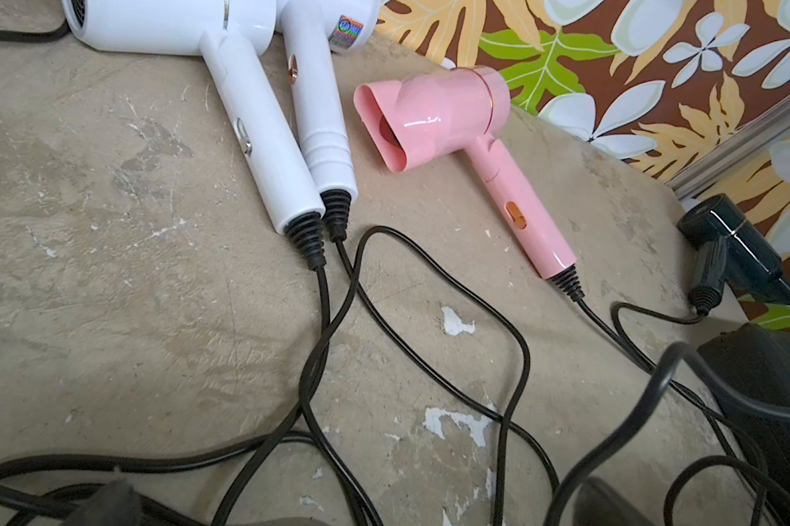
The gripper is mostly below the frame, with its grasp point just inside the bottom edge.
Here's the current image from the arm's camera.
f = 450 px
<question>If the gripper were to line up with the pink blow dryer, would it shift left or right?
[a] right
[b] left</question>
<answer>[a]</answer>
<question>How far away does the pink blow dryer sit from the point where this was shot?
[a] 0.35 metres
[b] 0.62 metres</question>
<answer>[a]</answer>
<question>Is the pink blow dryer higher or lower than the gripper's aim point in the wrist camera, and by what distance?
[a] 0.02 metres up
[b] 0.02 metres down</question>
<answer>[a]</answer>
